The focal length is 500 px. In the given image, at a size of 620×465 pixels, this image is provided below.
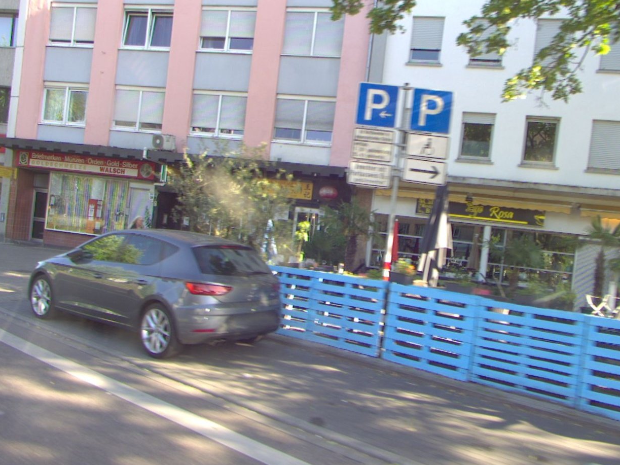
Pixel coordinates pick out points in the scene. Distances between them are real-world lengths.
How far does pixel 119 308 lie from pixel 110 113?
1522cm

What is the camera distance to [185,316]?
5678mm

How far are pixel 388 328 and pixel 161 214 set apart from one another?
1422 cm

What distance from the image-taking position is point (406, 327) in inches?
255

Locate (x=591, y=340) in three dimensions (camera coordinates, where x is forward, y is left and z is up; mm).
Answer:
(5193, -3058, -1126)

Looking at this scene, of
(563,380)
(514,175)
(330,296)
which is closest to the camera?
(563,380)

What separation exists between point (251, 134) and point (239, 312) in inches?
506

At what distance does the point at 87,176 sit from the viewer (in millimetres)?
19677

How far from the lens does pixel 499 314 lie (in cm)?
576

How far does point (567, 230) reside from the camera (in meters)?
14.9

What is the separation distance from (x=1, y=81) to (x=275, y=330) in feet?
92.8

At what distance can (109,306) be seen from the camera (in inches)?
253

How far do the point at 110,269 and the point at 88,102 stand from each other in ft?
50.7

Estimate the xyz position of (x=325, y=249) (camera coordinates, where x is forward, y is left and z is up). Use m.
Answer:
(13.28, -0.43, -0.43)

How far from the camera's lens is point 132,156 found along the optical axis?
17847mm

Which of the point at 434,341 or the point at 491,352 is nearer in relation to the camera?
the point at 491,352

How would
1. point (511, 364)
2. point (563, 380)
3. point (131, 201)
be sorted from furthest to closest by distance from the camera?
point (131, 201) > point (511, 364) > point (563, 380)

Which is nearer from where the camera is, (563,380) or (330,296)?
(563,380)

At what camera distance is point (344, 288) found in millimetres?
9031

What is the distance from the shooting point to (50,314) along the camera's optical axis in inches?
289

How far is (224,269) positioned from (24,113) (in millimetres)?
18535

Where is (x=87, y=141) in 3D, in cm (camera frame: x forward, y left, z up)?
(1983, 840, 330)
